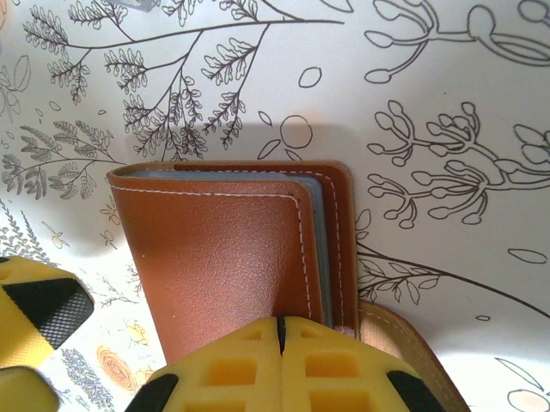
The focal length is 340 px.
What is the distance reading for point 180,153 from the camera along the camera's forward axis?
110mm

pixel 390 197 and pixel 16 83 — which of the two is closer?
pixel 390 197

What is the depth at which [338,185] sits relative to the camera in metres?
0.082

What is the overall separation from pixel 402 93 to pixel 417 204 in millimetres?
26

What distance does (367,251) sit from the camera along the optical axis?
0.295ft

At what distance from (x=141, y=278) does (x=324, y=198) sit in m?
0.072

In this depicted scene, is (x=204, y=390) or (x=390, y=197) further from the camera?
(x=390, y=197)

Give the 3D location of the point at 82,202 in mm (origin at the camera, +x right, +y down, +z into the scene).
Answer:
(-89, -1, 152)

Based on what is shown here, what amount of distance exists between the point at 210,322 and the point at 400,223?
67 millimetres

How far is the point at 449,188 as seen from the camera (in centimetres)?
7.4

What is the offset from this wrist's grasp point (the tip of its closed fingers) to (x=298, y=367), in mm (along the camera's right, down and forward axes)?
(3, -4, -29)

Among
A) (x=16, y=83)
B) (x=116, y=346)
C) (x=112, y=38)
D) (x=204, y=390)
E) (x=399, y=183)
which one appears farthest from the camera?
(x=116, y=346)

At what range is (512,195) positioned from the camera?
0.224 ft

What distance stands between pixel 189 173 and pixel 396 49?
6.4 centimetres

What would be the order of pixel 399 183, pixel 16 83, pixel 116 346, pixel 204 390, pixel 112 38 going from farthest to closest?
pixel 116 346 → pixel 16 83 → pixel 112 38 → pixel 399 183 → pixel 204 390

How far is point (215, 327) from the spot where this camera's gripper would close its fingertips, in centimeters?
2.7

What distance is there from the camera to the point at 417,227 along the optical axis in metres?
0.081

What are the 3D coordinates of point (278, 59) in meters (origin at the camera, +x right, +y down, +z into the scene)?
(0.000, -0.036, 0.081)

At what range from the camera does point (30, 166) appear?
163 millimetres

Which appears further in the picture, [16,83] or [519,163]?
[16,83]

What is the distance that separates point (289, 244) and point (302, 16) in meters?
0.053

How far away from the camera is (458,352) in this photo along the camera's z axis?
8.8 cm

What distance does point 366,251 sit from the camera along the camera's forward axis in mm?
90

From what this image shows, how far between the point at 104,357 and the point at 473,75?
0.792ft

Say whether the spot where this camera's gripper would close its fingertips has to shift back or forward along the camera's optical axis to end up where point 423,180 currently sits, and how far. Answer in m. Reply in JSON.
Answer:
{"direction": "back", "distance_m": 0.018}

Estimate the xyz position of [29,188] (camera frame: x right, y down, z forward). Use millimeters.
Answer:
(-129, -9, 172)

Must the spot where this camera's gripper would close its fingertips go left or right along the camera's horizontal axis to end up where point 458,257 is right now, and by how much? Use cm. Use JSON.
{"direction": "right", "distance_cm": 4.1}
